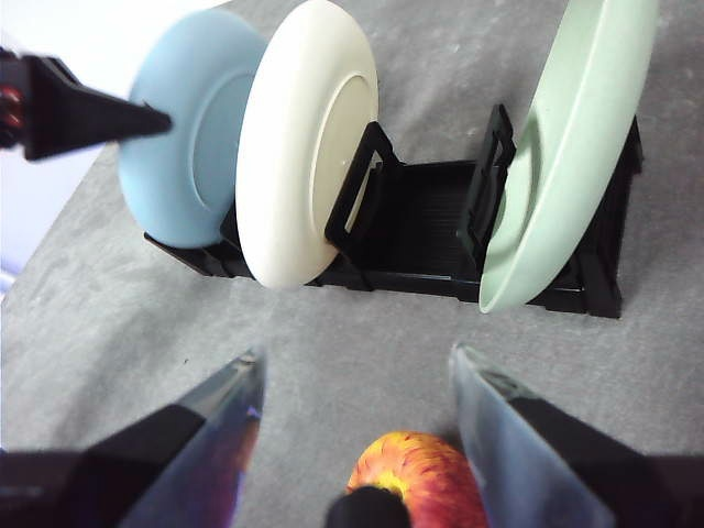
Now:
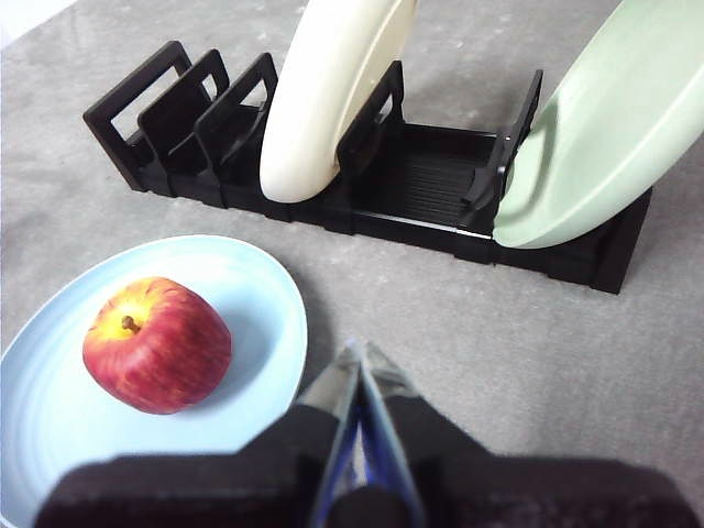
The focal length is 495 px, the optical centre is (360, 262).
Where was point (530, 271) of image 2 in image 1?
[530, 305]
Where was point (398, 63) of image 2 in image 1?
[373, 122]
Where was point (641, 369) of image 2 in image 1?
[642, 401]
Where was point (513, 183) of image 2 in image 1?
[505, 212]
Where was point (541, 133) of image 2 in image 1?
[527, 151]
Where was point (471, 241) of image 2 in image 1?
[468, 286]
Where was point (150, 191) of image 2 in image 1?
[214, 275]
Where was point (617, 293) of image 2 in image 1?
[617, 317]
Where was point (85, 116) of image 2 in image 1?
[145, 236]
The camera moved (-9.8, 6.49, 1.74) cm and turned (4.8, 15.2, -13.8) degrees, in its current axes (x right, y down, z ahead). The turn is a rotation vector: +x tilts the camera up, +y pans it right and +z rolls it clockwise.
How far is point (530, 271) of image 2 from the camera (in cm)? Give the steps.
Same point in image 1: (530, 305)
Lens distortion: small
With the camera's turn undone = (530, 305) rotated by (-4.8, -15.2, 13.8) degrees = (376, 366)
Shift in x = 376 - 530 = -154 px
Pixels from centre = 376 - 360 = 16 px
Depth = (focal length * move right - pixels from centre * move ahead) / shift = (495 * (-9.8) - 16 * 1.74) / (-154) = (-4851 - 27.84) / (-154) = -4878.84 / (-154) = 31.7 cm
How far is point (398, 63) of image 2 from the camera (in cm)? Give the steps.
Same point in image 1: (373, 122)
Lens distortion: small
With the camera's turn undone = (373, 122) rotated by (-4.8, -15.2, 13.8) degrees = (270, 155)
Shift in x = 270 - 398 = -128 px
Pixels from centre = 270 - 360 = -90 px
Depth = (focal length * move right - pixels from centre * move ahead) / shift = (495 * (-9.8) - (-90) * 1.74) / (-128) = (-4851 - (-156.6)) / (-128) = -4694.4 / (-128) = 36.7 cm
